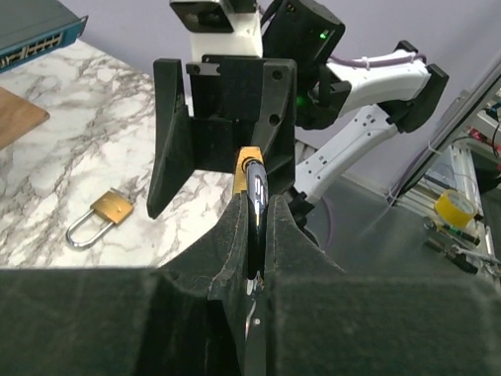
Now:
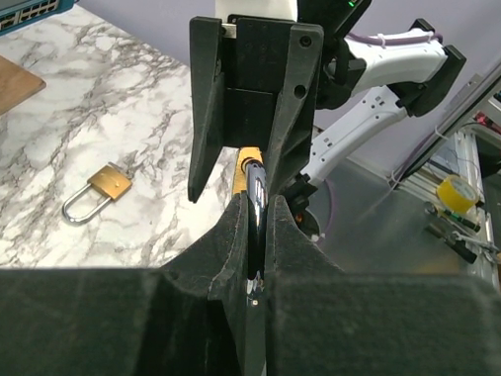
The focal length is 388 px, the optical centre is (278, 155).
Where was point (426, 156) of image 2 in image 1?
[421, 172]
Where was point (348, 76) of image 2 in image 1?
[333, 98]
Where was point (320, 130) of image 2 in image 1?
[315, 149]
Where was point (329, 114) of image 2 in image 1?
[320, 134]
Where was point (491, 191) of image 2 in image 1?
[493, 207]
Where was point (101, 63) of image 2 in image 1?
[102, 94]
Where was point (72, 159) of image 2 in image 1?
[75, 186]
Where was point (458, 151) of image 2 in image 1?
[454, 167]
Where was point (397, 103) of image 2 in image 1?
[387, 120]
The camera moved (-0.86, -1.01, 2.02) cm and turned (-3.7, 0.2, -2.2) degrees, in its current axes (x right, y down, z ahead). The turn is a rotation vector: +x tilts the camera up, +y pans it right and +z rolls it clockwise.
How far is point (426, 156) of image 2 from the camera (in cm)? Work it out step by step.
In image 1: (421, 172)
Lens distortion: small
Without the rotation = (421, 172) rotated by (3.7, -0.2, 2.2) degrees = (419, 152)
Parallax in x = 419 − 426 = -7 px, too small to triangulate
Depth ≈ 88.9 cm
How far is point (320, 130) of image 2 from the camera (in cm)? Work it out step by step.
In image 1: (315, 149)
Lens distortion: small
Without the rotation = (315, 149) rotated by (3.7, -0.2, 2.2) degrees = (314, 125)
Parallax in x = 314 − 320 = -6 px, too small to triangulate
Depth ≈ 96.6 cm
